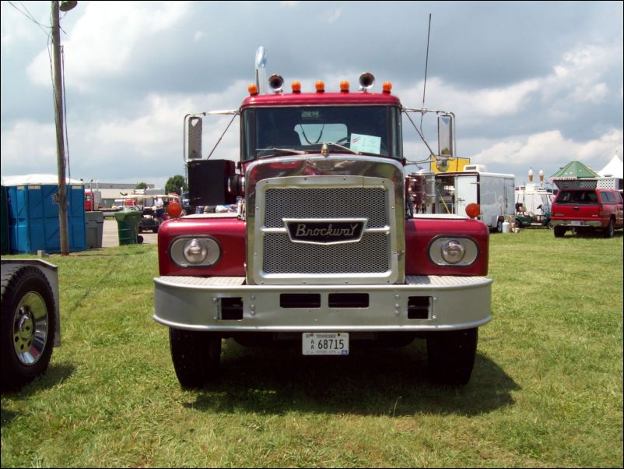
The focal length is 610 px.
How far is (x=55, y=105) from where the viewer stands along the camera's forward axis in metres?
15.5

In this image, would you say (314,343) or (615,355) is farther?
(615,355)

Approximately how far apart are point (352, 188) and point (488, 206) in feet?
77.0

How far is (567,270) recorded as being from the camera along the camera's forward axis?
12594 mm

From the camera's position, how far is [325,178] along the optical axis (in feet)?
13.7

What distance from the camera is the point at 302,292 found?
4.11 meters

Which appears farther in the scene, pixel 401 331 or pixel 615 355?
pixel 615 355

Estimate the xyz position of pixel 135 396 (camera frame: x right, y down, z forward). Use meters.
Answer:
(-1.33, 1.23, 4.62)

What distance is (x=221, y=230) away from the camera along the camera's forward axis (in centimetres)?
460

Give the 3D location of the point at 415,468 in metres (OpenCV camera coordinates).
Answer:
(0.58, 1.31, 3.41)

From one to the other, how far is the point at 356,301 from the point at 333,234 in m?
0.49

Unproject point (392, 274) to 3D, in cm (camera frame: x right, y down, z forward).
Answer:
(56, 28, 424)

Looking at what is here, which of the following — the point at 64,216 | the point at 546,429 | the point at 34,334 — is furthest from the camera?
the point at 64,216

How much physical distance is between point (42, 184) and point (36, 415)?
15163mm

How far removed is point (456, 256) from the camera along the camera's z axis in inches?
181

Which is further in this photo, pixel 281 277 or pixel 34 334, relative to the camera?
pixel 34 334

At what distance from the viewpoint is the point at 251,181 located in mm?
4227

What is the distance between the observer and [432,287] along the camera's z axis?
4.09 m

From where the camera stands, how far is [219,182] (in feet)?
19.1

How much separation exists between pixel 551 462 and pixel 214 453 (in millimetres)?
1940

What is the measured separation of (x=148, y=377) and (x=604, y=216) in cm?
2016

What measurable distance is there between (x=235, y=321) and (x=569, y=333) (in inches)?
171

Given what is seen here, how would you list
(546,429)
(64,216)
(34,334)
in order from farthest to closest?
(64,216) > (34,334) > (546,429)
